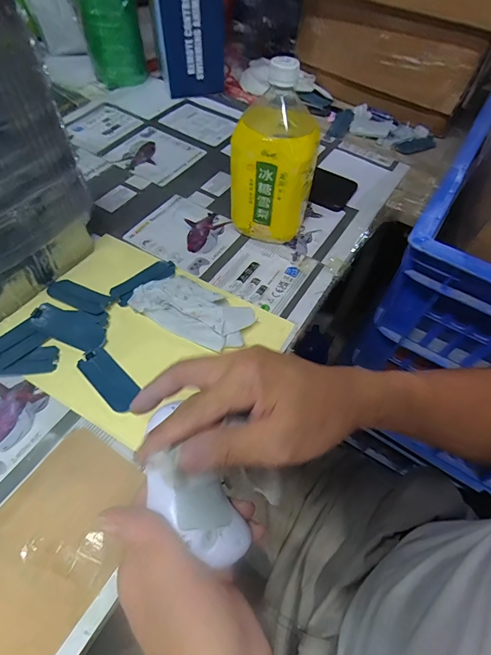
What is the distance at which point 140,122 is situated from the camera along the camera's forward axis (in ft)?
2.14

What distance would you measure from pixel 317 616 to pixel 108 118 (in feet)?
2.63

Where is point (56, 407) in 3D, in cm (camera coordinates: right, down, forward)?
(-18.6, 7.9, 35.6)

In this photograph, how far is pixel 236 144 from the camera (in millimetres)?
404

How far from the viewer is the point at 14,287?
0.40m

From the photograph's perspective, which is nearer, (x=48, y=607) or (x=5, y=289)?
(x=48, y=607)

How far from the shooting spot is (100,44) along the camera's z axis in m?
0.67

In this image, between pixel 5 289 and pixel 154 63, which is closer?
pixel 5 289

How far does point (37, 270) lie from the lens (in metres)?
0.41

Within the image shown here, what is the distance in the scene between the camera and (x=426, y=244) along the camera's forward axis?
0.38 meters

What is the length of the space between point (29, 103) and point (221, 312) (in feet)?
0.85

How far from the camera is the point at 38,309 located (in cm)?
39.8

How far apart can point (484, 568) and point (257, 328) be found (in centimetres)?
28.1

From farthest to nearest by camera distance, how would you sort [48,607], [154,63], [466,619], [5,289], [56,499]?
[154,63] > [5,289] > [56,499] > [48,607] > [466,619]

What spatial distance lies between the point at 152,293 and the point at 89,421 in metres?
0.15

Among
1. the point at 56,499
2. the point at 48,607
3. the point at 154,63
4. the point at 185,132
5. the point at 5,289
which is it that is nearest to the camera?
the point at 48,607

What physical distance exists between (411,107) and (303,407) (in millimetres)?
687

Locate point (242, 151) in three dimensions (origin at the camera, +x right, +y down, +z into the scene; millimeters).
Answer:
(-3, -195, 400)

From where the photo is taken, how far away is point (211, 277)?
0.46 m

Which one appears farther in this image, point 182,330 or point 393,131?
point 393,131

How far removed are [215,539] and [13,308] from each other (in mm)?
342

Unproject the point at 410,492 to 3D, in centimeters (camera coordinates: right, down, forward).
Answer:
(21.0, 21.1, 46.2)

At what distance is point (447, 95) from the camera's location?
2.100ft
